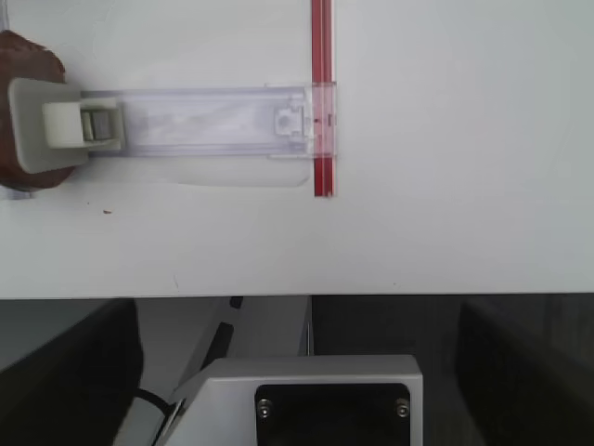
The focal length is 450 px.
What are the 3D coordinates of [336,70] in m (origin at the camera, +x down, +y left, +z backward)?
(-0.071, -0.019, -0.233)

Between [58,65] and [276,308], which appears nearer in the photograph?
[58,65]

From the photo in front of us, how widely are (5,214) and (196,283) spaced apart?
0.358 feet

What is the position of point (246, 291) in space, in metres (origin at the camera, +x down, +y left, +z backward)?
(0.046, 0.030, -0.255)

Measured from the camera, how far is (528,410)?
0.09 m

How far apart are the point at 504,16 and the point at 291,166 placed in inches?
5.11

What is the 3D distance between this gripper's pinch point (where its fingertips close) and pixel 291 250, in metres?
0.13

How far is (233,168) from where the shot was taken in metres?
0.24

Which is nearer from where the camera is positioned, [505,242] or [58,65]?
[58,65]

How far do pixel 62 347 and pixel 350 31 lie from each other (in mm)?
196

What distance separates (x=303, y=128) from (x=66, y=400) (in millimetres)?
177

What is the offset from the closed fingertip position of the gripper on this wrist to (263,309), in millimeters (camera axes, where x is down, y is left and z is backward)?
(35, 24, -186)

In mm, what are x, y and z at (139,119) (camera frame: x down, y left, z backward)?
(-47, 83, -238)

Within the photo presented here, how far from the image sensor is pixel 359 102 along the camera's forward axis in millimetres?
235

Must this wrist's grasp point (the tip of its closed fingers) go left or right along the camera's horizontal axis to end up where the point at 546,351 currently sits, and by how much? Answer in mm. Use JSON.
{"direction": "right", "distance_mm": 49}

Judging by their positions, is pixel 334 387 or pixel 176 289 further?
pixel 176 289

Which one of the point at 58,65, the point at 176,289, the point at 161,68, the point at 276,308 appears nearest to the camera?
the point at 58,65

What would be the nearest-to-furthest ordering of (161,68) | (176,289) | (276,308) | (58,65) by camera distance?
(58,65) < (161,68) < (176,289) < (276,308)

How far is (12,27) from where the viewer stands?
0.23 meters

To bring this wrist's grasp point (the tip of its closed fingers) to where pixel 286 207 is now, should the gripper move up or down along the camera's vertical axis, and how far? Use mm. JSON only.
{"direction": "up", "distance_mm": 34}

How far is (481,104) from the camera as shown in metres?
0.23

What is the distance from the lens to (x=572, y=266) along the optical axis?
251mm

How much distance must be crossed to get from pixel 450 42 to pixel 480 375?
17.8cm

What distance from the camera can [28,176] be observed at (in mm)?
187

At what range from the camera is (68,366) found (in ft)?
0.28

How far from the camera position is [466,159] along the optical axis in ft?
0.79

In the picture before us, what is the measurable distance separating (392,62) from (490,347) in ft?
0.55
